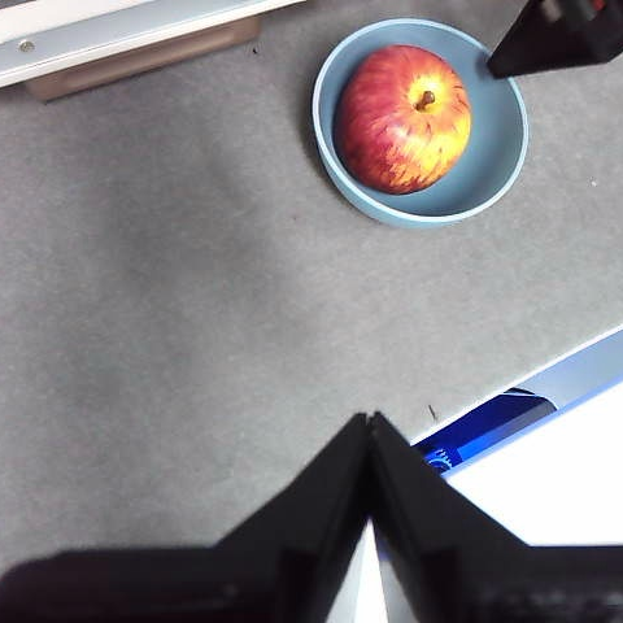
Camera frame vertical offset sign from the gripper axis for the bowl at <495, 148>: up
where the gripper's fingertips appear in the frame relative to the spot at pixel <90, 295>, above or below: below
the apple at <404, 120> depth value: 305 mm
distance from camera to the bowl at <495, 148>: 336 mm
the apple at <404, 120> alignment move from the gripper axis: right: 18 mm, up: 57 mm
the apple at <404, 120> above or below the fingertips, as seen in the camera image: above
